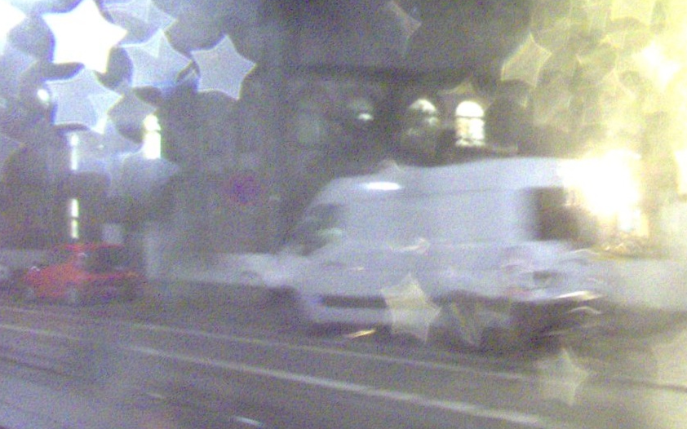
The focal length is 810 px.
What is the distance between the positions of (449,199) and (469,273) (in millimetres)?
1030

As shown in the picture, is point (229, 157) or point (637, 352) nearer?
point (637, 352)

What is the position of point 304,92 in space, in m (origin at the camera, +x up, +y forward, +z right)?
(4.70, 32.91, -1.44)

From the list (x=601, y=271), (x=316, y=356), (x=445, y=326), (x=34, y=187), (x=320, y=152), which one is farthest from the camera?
(x=34, y=187)

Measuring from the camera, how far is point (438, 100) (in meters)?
34.0

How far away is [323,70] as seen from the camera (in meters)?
32.6

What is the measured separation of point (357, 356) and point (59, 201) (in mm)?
49119

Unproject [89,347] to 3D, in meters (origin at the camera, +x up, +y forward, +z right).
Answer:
(-1.88, 12.54, -3.63)

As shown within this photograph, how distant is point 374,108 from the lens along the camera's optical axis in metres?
33.6

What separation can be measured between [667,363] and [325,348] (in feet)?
16.4

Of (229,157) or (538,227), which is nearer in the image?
(538,227)

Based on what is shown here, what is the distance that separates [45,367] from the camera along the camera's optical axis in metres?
10.5

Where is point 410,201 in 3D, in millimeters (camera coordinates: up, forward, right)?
(185, 11210, 949)

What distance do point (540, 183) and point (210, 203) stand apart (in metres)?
27.5

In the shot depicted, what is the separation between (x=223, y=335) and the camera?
14633 millimetres

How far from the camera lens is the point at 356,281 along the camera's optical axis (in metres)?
11.9

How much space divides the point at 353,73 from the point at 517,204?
78.4 ft

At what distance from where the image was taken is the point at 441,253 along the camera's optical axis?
420 inches

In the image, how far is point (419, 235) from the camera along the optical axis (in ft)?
36.0

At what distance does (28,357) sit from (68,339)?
2.57m

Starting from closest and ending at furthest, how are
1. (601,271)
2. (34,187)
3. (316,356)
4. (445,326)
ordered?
(601,271), (445,326), (316,356), (34,187)

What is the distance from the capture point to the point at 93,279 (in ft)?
65.8
